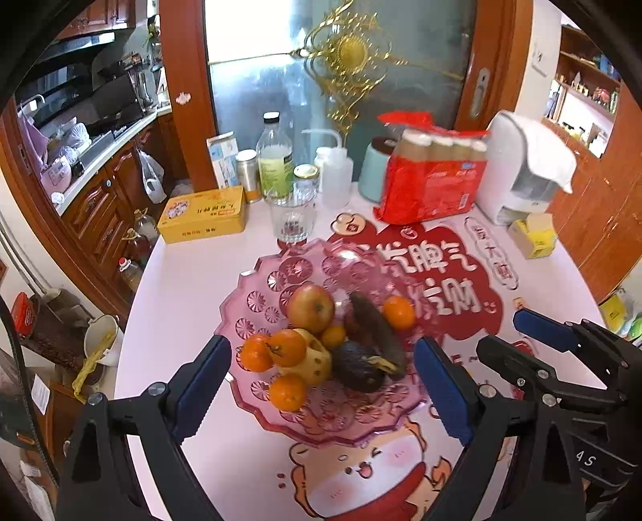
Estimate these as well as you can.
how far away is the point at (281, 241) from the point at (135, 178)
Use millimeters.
1427
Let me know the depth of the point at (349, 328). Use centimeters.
33.3
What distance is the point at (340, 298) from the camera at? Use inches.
14.5
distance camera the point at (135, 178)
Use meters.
1.171
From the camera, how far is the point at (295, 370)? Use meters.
0.252
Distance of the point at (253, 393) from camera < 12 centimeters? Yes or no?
No.
